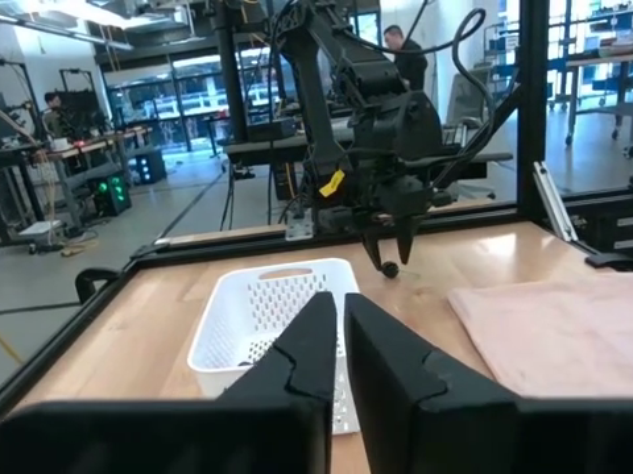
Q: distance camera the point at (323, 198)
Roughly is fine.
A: 73 cm.
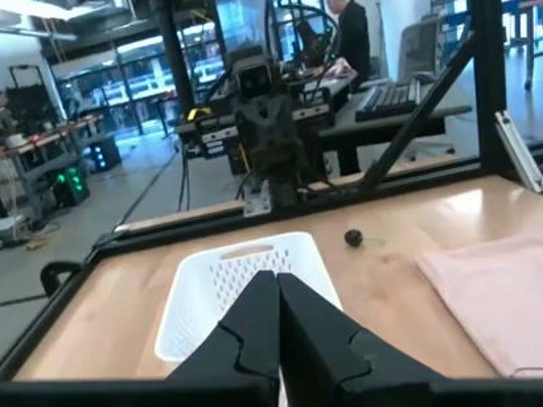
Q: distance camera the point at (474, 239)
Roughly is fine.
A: 56 cm.
